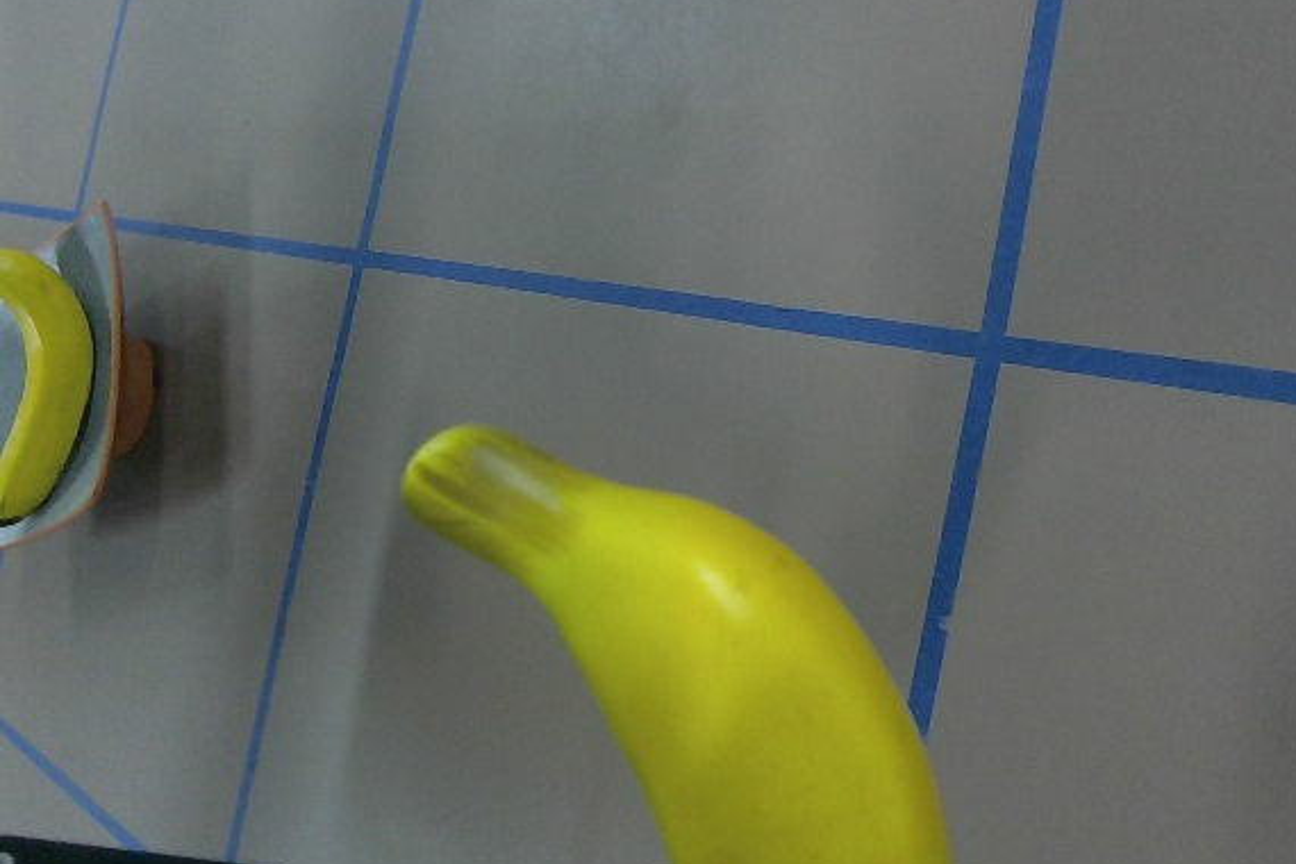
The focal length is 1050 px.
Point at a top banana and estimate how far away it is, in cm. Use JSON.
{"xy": [765, 730], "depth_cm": 13.1}
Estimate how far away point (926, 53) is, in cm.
42.5
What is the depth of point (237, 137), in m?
0.732
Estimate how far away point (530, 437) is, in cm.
52.3
